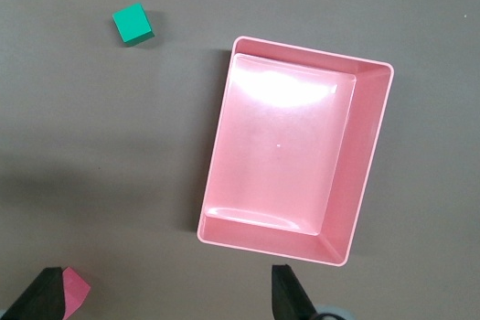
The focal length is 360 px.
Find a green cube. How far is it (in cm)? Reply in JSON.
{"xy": [133, 24], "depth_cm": 56.4}
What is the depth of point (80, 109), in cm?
63.7
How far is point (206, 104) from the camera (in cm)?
63.0
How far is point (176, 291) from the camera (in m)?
0.68
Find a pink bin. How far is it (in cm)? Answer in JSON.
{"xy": [302, 113], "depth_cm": 62.5}
